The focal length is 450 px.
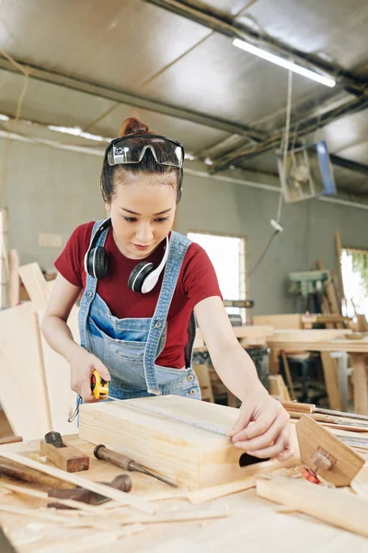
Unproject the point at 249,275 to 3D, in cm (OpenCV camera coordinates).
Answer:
(122, -3, 842)

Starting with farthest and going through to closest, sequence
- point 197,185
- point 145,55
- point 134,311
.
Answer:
1. point 197,185
2. point 145,55
3. point 134,311

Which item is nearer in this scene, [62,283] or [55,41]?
[62,283]

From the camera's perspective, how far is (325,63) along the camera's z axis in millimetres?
5328

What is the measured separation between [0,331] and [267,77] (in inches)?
174

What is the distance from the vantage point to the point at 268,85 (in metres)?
5.63

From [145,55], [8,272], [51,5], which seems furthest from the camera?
[8,272]

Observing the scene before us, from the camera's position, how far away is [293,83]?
5641 millimetres

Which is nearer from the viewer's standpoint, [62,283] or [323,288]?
[62,283]

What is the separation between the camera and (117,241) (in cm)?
155

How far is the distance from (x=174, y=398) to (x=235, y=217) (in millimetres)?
7291

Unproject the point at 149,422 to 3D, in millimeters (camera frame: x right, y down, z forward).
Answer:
(-78, 331, 1031)

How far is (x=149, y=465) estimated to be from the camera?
0.98 m

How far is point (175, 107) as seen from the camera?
611 cm

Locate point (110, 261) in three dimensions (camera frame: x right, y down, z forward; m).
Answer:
(-0.25, -0.05, 1.56)

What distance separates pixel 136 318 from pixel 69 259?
13.1 inches

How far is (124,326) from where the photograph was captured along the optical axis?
59.1 inches

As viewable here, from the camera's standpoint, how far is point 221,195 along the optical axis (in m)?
8.28

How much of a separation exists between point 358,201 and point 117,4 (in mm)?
8102

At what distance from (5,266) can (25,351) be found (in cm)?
387

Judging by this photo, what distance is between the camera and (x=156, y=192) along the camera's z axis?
1.28m

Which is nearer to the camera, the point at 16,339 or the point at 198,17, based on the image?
the point at 16,339

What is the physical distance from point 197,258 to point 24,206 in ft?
17.3
